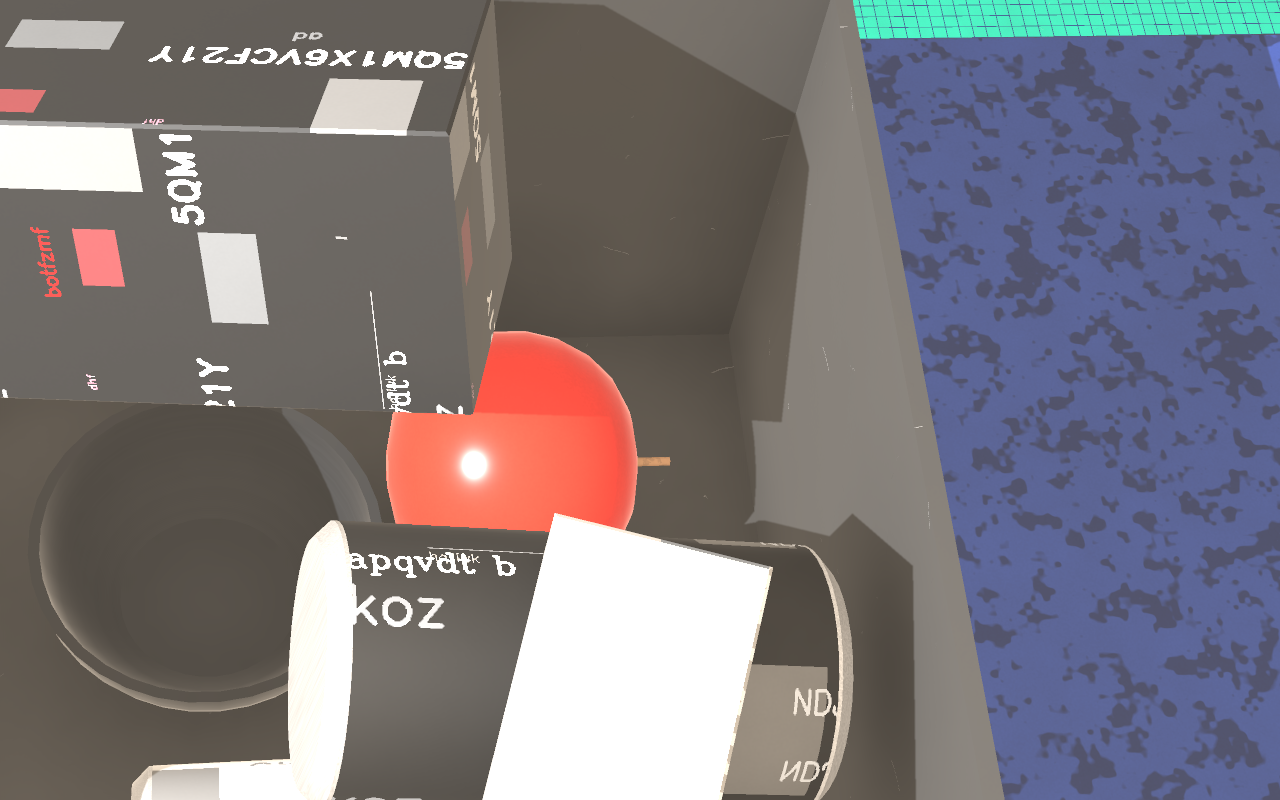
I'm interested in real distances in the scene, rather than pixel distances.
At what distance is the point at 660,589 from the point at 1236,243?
0.37m

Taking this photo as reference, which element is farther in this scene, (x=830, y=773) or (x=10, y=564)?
(x=10, y=564)

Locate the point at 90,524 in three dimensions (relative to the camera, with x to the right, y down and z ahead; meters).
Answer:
(-0.155, 0.035, 0.690)

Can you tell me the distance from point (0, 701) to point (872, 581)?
0.25 m

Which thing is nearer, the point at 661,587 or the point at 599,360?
the point at 661,587

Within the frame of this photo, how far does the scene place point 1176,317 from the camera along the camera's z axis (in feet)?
2.63

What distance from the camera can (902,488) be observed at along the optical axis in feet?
1.89

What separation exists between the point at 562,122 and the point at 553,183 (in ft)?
0.09

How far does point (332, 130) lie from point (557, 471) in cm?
15.3

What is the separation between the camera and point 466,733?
0.54 metres

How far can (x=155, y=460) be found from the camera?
700 millimetres

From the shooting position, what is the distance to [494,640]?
0.54 meters

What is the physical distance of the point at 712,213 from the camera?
2.334 ft

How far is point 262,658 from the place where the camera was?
2.264ft

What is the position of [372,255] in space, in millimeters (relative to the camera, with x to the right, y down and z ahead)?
(-60, -33, 552)

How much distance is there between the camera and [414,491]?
666 millimetres

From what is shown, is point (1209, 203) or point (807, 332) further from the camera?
point (1209, 203)
